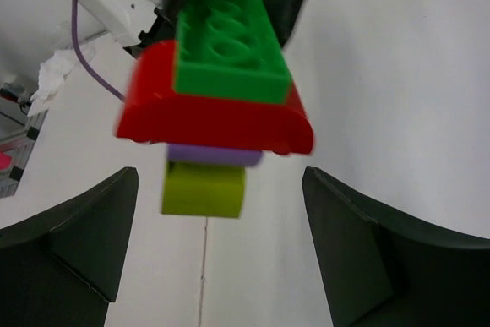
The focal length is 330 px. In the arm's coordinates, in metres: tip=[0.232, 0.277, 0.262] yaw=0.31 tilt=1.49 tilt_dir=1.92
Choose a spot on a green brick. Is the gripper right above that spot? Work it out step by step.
Green brick: at (230, 58)
Spot straight below the gripper: (341, 283)
Offset right in the image: about 0.035 m (measured parallel to the ground, though from here the point appears left of the landing spot)
Offset up in the image: about -0.001 m
Image right, in the arm's axes = (cos(yaw), sin(yaw)) = (cos(0.31), sin(0.31)) = (0.952, 0.305)
Image up, in the arm's axes = (-sin(yaw), cos(yaw)) = (-0.305, 0.952)
Move = offset right * image right + offset up * image up = 0.035 * (0.952, 0.305) + (-0.001) * (-0.305, 0.952) = (0.034, 0.010) m
Target = tip + move = (0.232, 0.277) + (0.034, 0.010) = (0.266, 0.287) m
Length of the move = sqrt(0.034^2 + 0.010^2) = 0.035 m
Lined up (within 0.02 m)? 0.035 >= 0.02, so no
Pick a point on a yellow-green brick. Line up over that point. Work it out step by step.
Yellow-green brick: at (198, 189)
Spot straight below the gripper: (341, 283)
Offset right in the image: about 0.003 m
Offset up in the image: about -0.017 m (measured parallel to the ground, though from here the point appears above the landing spot)
Image right, in the arm's axes = (cos(yaw), sin(yaw)) = (cos(0.31), sin(0.31)) = (0.952, 0.305)
Image up, in the arm's axes = (-sin(yaw), cos(yaw)) = (-0.305, 0.952)
Move = offset right * image right + offset up * image up = 0.003 * (0.952, 0.305) + (-0.017) * (-0.305, 0.952) = (0.008, -0.015) m
Target = tip + move = (0.232, 0.277) + (0.008, -0.015) = (0.240, 0.262) m
Length of the move = sqrt(0.008^2 + (-0.015)^2) = 0.017 m
Lined up to begin with (within 0.02 m)? 0.017 < 0.02, so yes
